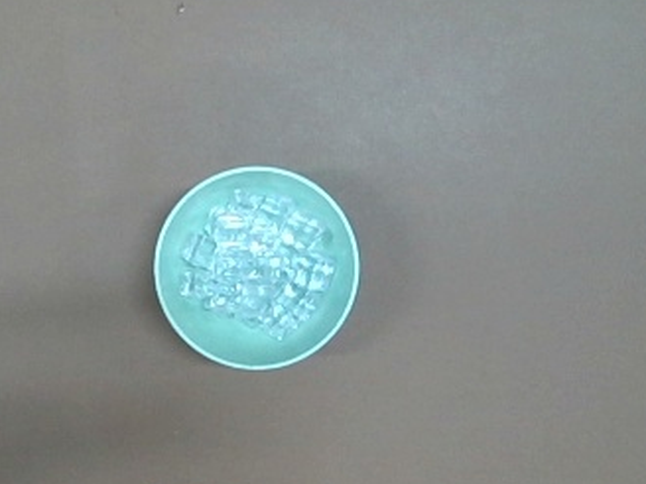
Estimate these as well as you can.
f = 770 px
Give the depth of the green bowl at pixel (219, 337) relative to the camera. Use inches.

21.0 in

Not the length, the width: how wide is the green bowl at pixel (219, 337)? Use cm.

13.6 cm

